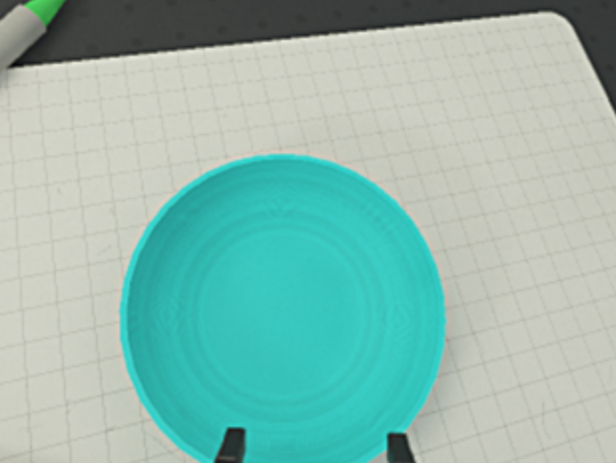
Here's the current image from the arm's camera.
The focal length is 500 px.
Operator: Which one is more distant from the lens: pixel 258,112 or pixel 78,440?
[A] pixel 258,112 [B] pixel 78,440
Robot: A
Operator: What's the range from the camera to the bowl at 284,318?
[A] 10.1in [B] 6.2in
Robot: A
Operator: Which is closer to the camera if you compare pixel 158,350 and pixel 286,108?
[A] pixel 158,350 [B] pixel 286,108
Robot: A
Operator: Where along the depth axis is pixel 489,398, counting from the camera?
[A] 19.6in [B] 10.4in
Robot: B
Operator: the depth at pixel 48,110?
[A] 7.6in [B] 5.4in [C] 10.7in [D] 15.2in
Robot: C
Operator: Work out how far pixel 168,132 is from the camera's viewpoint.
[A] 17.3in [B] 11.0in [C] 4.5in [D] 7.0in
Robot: B
